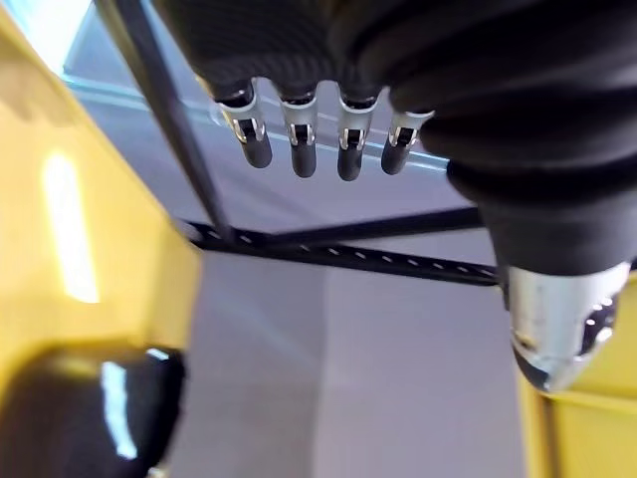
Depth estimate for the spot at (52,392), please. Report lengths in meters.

0.221

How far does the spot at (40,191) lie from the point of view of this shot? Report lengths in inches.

6.9

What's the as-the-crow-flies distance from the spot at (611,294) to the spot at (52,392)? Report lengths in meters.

0.322

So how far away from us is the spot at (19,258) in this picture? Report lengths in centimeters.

16.7

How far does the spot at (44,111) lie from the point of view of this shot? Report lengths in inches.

6.7

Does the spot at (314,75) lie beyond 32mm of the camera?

Yes.

